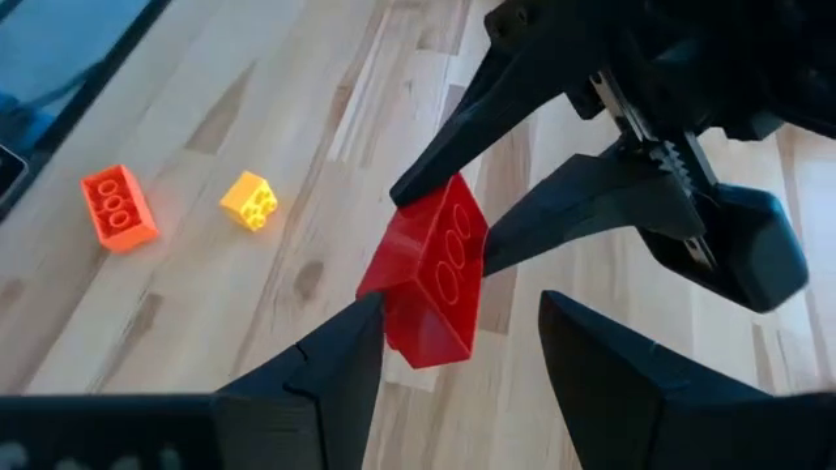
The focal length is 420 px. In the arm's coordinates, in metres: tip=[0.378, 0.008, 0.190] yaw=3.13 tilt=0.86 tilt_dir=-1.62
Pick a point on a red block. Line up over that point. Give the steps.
Red block: at (425, 269)
Going straight down, the gripper lands at: (461, 323)
Error right in the image: about -0.011 m
Error up in the image: about 0.012 m
Image right, in the arm's axes = (cos(yaw), sin(yaw)) = (cos(3.13), sin(3.13)) = (-1.000, 0.012)
Image up, in the arm's axes = (-sin(yaw), cos(yaw)) = (-0.012, -1.000)
Move = error right * image right + error up * image up = -0.011 * (-1.000, 0.012) + 0.012 * (-0.012, -1.000) = (0.011, -0.012) m
Goal = tip + move = (0.378, 0.008) + (0.011, -0.012) = (0.389, -0.004) m
Length of the move = sqrt(0.011^2 + (-0.012)^2) = 0.016 m
Lined up to begin with (within 0.02 m)? 0.016 < 0.02, so yes
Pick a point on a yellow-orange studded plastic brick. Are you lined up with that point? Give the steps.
Yellow-orange studded plastic brick: at (248, 203)
Going straight down, the gripper lands at: (461, 323)
Error right in the image: about -0.137 m
Error up in the image: about 0.135 m
Image right, in the arm's axes = (cos(yaw), sin(yaw)) = (cos(3.13), sin(3.13)) = (-1.000, 0.012)
Image up, in the arm's axes = (-sin(yaw), cos(yaw)) = (-0.012, -1.000)
Move = error right * image right + error up * image up = -0.137 * (-1.000, 0.012) + 0.135 * (-0.012, -1.000) = (0.135, -0.137) m
Goal = tip + move = (0.378, 0.008) + (0.135, -0.137) = (0.513, -0.129) m
Length of the move = sqrt(0.135^2 + (-0.137)^2) = 0.192 m
Lined up (within 0.02 m)? 0.192 >= 0.02, so no
